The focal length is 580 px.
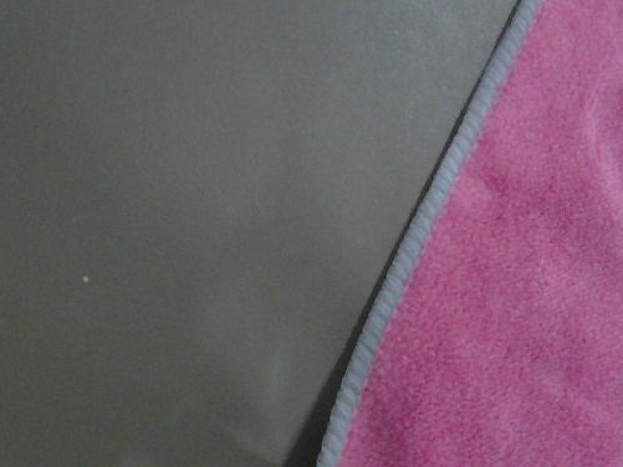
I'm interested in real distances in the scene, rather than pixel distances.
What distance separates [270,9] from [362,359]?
0.10 m

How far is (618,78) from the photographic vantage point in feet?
0.67

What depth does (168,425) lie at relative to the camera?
0.494ft

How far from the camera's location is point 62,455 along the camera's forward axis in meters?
0.14

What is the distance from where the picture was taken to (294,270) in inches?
6.39

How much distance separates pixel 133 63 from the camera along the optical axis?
0.15m

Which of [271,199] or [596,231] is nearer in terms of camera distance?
[271,199]

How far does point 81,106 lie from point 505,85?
0.13 m

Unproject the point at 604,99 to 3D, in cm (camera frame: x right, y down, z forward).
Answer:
(10.4, -4.7, 20.0)

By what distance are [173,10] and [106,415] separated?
0.10 m

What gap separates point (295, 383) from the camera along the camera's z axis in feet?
0.54

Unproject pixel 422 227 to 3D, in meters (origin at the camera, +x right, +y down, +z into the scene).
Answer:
(0.034, -0.002, 0.175)

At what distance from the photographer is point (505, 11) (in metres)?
0.19

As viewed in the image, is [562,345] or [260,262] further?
[562,345]

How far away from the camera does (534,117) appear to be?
18.9 centimetres

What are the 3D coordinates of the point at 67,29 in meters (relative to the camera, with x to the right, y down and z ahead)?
(-0.059, -0.050, 0.140)

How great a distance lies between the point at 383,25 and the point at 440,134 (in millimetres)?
38

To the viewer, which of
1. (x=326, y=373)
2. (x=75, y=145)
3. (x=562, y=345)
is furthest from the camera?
(x=562, y=345)

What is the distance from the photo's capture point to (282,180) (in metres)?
0.16

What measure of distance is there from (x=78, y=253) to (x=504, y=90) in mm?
137

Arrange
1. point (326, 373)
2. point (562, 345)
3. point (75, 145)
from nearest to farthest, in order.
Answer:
point (75, 145) → point (326, 373) → point (562, 345)

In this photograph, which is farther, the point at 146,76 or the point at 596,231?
the point at 596,231
